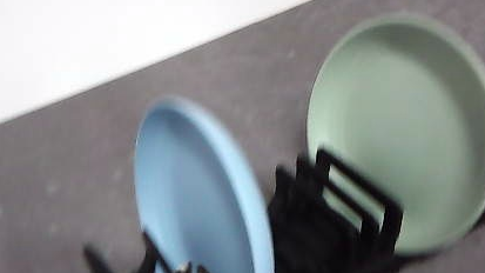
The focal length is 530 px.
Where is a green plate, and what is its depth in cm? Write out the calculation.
Location: (403, 104)
Edge pixels: (339, 43), (484, 206)
Apparent size = √((484 − 339)² + (206 − 43)²) = 218 px
Physical size ≈ 18.7 cm
Depth = focal length × physical size / apparent size = 530 × 18.7 / 218 = 45.5 cm
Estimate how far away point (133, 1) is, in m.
0.795
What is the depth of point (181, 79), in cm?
79.9
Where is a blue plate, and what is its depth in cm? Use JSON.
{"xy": [200, 201], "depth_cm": 43.7}
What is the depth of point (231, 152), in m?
0.336
